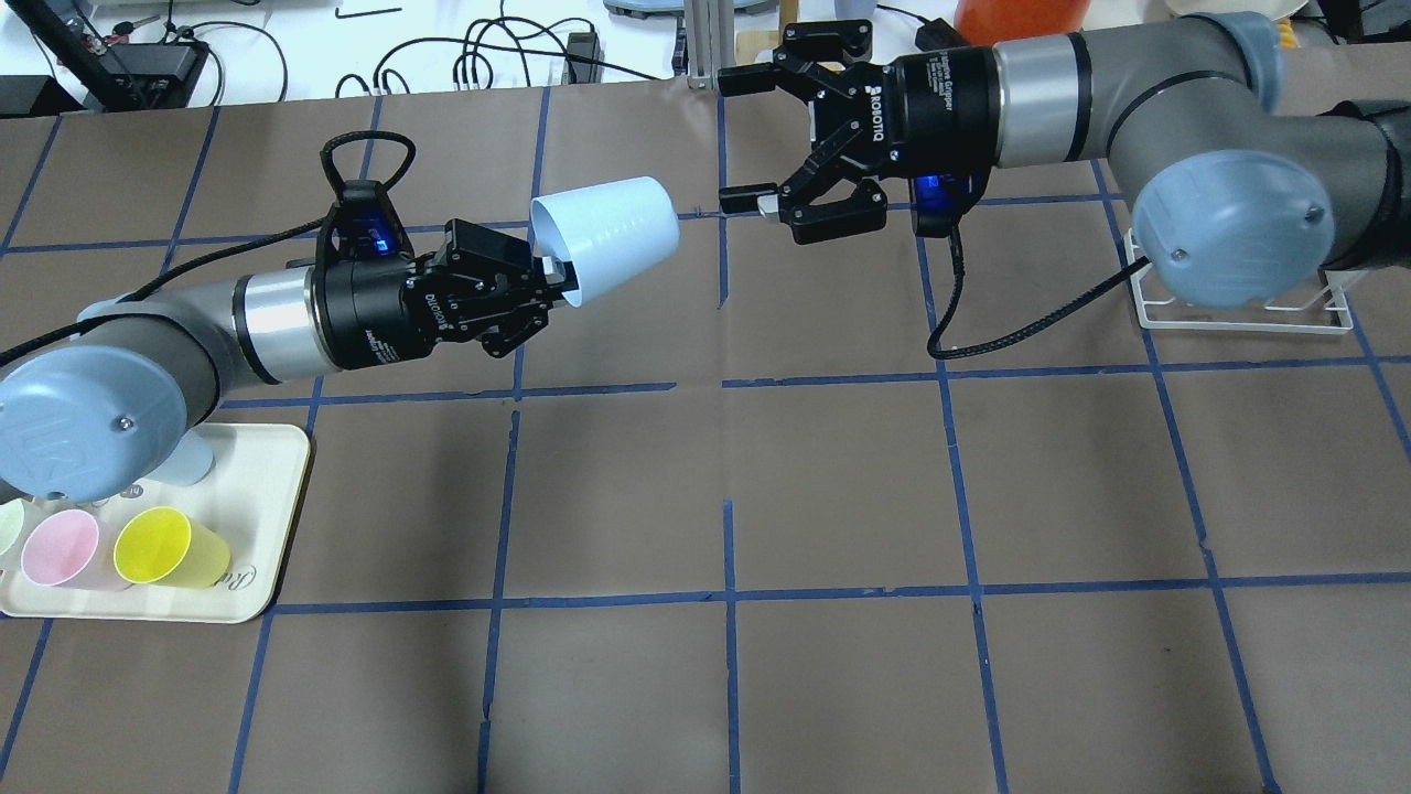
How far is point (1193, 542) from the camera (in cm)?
78.3
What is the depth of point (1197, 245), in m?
0.37
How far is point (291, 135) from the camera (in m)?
1.09
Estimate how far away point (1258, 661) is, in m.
0.74
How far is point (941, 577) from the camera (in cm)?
78.1
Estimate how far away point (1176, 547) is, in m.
0.78
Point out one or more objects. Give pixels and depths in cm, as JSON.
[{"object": "pink plastic cup", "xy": [66, 548], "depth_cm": 79.8}, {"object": "aluminium frame post", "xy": [710, 24], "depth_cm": 97.4}, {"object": "yellow plastic cup", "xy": [163, 546], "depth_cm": 80.7}]
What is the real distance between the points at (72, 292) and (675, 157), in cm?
79.1
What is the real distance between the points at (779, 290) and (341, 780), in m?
0.69
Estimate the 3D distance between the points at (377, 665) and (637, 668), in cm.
26.3
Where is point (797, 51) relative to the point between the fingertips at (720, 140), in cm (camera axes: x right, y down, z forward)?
5.2, -6.3, 0.7
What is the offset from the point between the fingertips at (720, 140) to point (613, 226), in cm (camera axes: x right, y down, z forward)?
-7.0, 5.9, -1.0
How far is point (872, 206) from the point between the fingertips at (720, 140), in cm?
11.7
